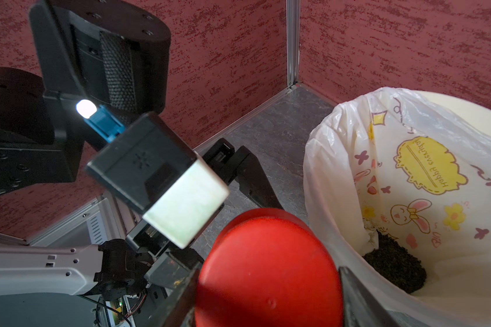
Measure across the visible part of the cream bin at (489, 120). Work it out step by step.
Actual span ≈ 26.0 cm
Opposite edges: (426, 92), (426, 323)
Span in the image = 323 − 92 = 231 px
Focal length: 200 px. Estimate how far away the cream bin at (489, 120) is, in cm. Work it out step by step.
Distance from the camera = focal length × actual span ÷ span in the image = 200 × 26.0 ÷ 231 = 22.5 cm
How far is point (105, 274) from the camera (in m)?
0.34
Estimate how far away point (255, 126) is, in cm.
69.7
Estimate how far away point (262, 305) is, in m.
0.08
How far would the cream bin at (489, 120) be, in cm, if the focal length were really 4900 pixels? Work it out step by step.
Distance from the camera = focal length × actual span ÷ span in the image = 4900 × 26.0 ÷ 231 = 551.5 cm
